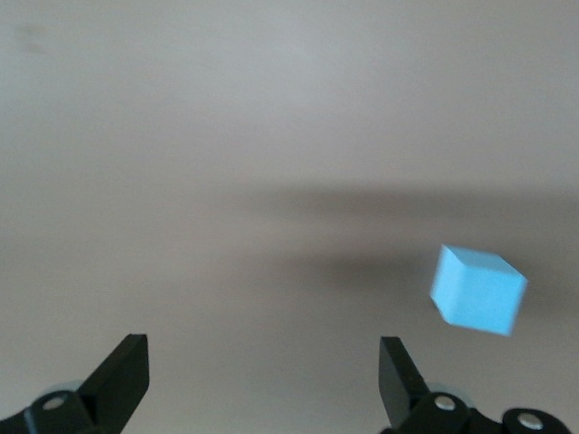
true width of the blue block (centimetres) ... 9
